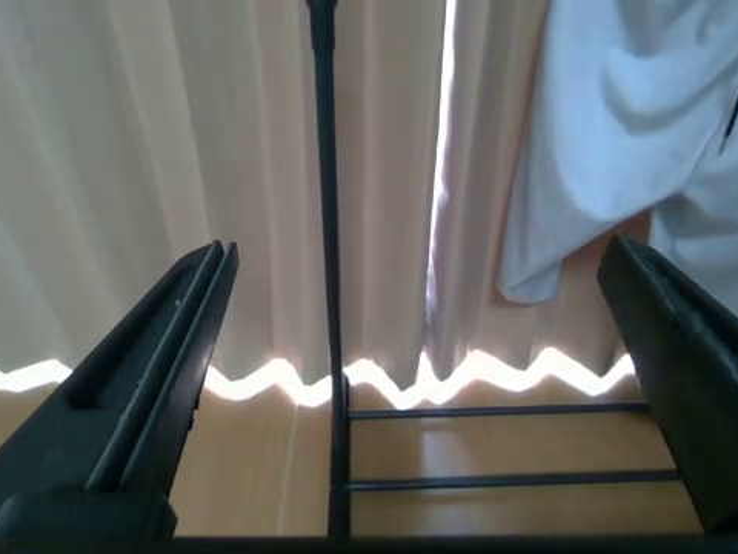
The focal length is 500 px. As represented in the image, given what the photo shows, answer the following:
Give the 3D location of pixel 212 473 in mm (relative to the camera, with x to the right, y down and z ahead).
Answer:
(-294, 368, 950)

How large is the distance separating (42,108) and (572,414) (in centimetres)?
108.8

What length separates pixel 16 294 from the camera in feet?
3.24

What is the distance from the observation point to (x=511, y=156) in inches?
31.33

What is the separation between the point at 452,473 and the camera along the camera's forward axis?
0.94m

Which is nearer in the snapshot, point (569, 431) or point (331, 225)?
point (331, 225)

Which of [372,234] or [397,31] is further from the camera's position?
[372,234]

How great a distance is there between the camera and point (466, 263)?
0.93 metres

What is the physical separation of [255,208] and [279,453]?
472 mm

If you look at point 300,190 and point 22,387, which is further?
point 22,387

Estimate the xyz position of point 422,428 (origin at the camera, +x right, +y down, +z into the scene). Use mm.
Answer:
(107, 306, 1019)

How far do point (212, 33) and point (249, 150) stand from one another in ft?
0.58

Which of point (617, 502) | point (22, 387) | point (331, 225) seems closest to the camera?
point (331, 225)

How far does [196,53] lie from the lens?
2.297 ft

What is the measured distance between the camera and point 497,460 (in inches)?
37.64

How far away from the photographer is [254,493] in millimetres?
916

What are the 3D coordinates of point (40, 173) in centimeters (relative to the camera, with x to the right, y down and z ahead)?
(-53.5, -17.0, 82.3)

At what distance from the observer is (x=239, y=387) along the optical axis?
1101mm

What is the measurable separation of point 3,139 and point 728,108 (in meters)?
1.00

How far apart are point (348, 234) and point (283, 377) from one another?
15.05 inches

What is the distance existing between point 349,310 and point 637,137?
0.61 metres

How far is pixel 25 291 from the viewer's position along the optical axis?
97.9 cm

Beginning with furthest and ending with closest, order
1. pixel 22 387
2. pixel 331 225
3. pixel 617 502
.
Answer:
1. pixel 22 387
2. pixel 617 502
3. pixel 331 225
